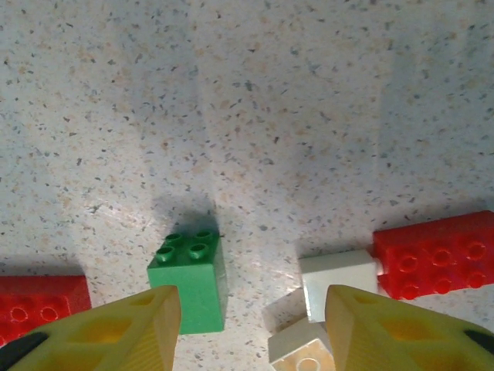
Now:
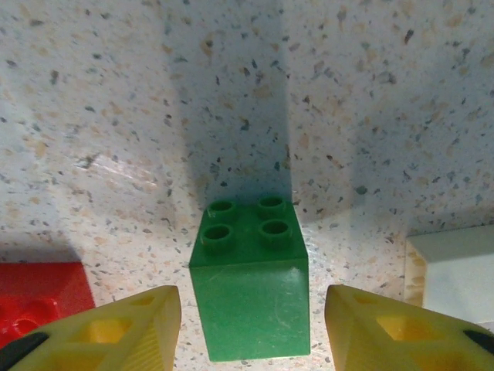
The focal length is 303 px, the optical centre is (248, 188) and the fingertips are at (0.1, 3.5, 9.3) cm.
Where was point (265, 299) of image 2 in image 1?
[192, 290]
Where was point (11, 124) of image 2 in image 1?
[51, 187]
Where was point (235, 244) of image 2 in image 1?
[175, 257]
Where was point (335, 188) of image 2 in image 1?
[246, 226]
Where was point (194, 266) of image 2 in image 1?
[149, 269]
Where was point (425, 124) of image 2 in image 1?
[295, 187]
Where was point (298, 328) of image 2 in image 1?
[213, 310]
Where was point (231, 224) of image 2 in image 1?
[175, 246]
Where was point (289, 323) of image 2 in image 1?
[207, 307]
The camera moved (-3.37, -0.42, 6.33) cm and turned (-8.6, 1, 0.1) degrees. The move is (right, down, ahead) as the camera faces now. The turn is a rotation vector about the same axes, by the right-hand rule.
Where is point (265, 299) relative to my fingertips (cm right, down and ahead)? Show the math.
In image 1: (192, 290)
Lens distortion: small
Without the rotation = (192, 290) rotated by (8.6, -1, -0.1) degrees = (189, 242)
Parallax in x = 189 - 265 = -76 px
Pixels from centre = 189 - 248 = -59 px
Depth = (focal length * move right - pixels from centre * move ahead) / parallax = (303 * (-3.37) - (-59) * 6.33) / (-76) = (-1021.11 - (-373.47)) / (-76) = -647.64 / (-76) = 8.5 cm
Right of the camera = (x - centre x) * depth / focal length = (265 - 248) * 8.5 / 303 = 0.5 cm
Down from the camera = (y - centre y) * depth / focal length = (299 - 188) * 8.5 / 303 = 3.1 cm
Offset = (right, down, depth) - fingertips = (0.5, 3.1, 8.5) - (0.1, 3.5, 9.3) = (0.4, -0.4, -0.8) cm
Between the fingers? yes
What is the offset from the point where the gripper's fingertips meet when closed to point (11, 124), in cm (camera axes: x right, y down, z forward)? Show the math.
In image 1: (51, 187)
Lens distortion: small
Without the rotation = (51, 187) rotated by (8.6, -1, -0.1) degrees = (41, 141)
Parallax in x = 41 - 11 = 30 px
Pixels from centre = 41 - 248 = -207 px
Depth = (focal length * move right - pixels from centre * move ahead) / parallax = (303 * (-3.37) - (-207) * 6.33) / 30 = (-1021.11 - (-1310.31)) / 30 = 289.2 / 30 = 9.6 cm
Right of the camera = (x - centre x) * depth / focal length = (11 - 248) * 9.6 / 303 = -7.5 cm
Down from the camera = (y - centre y) * depth / focal length = (124 - 188) * 9.6 / 303 = -2.0 cm
Offset = (right, down, depth) - fingertips = (-7.5, -2.0, 9.6) - (0.1, 3.5, 9.3) = (-7.6, -5.5, 0.3) cm
Between the fingers? no
